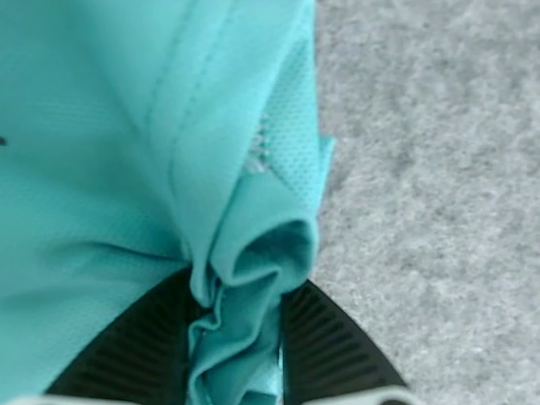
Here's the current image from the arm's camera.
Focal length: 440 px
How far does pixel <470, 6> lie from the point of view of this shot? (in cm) Depth: 9.5 cm.
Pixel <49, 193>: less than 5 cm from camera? Nope.
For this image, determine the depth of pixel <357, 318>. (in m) I'd say 0.126 m.
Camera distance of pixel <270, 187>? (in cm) 9.2 cm.
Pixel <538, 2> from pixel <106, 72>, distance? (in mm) It comes to 94 mm.
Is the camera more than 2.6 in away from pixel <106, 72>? Yep.
